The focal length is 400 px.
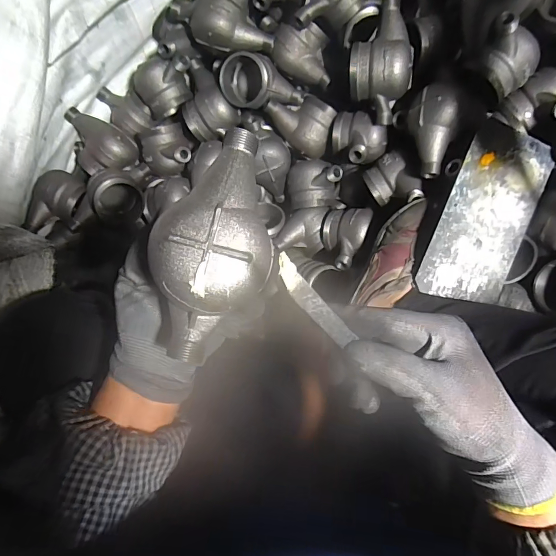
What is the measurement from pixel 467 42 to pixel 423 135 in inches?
4.70

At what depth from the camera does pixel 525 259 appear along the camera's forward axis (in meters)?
0.57

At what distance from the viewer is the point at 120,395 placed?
0.29 m

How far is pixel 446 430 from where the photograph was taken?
0.23 meters

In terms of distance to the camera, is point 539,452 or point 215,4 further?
point 215,4

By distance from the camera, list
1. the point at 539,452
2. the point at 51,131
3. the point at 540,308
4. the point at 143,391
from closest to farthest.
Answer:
the point at 539,452 < the point at 143,391 < the point at 540,308 < the point at 51,131

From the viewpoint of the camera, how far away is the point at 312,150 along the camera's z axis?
64.9 centimetres

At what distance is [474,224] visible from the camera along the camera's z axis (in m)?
0.50

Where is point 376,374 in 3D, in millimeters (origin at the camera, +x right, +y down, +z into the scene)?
(59, 57, 234)

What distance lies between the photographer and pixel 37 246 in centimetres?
37.2

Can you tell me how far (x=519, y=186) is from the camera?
0.50m

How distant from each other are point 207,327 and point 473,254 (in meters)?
0.38

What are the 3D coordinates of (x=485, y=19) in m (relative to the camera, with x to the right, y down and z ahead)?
(0.253, -0.314, 0.481)

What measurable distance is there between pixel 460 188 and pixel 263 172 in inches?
11.92

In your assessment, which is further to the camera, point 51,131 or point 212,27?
point 51,131

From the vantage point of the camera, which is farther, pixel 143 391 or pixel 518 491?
pixel 143 391

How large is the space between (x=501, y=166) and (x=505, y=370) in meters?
0.26

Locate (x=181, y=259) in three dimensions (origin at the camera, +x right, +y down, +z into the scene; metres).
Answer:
(-0.058, -0.011, 0.240)

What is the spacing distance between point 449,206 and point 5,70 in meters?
0.55

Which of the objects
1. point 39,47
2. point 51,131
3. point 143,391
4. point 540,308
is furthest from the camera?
point 51,131

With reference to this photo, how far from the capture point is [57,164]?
665 millimetres

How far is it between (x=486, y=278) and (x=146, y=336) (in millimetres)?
428

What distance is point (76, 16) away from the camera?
54.1 centimetres
